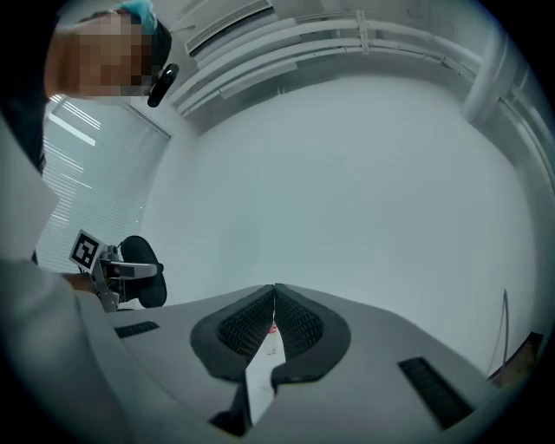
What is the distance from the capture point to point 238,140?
98.8 centimetres

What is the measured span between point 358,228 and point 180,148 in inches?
70.43

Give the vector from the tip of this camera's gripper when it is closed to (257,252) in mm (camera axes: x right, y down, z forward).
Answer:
(-87, 111, 527)

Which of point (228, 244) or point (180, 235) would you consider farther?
point (180, 235)

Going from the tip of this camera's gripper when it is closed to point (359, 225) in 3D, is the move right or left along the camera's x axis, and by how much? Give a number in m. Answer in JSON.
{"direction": "right", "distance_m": 0.362}

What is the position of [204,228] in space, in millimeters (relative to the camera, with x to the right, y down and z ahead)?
(-482, 59, 813)

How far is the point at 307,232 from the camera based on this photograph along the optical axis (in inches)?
22.65

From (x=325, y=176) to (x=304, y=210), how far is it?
20.7 centimetres

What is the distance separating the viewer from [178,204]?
41.33 inches

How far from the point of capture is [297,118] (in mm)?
824

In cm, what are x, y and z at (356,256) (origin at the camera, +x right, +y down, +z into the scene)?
(33.0, 14.9, 47.3)

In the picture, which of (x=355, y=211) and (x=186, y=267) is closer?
(x=355, y=211)

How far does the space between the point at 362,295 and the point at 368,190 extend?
17.92 inches

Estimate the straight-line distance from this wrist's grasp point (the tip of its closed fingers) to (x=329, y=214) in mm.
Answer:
523

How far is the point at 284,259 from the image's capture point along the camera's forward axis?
579 millimetres

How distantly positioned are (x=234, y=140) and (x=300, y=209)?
88.9 cm

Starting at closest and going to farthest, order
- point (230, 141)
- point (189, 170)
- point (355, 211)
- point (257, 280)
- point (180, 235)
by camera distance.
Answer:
point (355, 211) < point (257, 280) < point (180, 235) < point (230, 141) < point (189, 170)

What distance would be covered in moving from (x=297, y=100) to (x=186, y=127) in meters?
1.345

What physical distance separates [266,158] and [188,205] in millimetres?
743

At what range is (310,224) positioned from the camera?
0.580 metres

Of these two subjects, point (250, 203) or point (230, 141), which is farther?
point (230, 141)

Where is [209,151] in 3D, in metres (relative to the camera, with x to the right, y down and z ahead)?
(-0.652, -0.671, 1.115)

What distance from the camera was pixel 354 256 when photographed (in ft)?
1.565

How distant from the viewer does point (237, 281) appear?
0.624 metres

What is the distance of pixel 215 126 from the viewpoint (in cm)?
130.2

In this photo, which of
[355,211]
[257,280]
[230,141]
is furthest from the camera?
[230,141]

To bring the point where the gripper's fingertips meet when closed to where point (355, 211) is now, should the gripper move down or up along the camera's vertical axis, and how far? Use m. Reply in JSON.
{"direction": "up", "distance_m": 0.091}
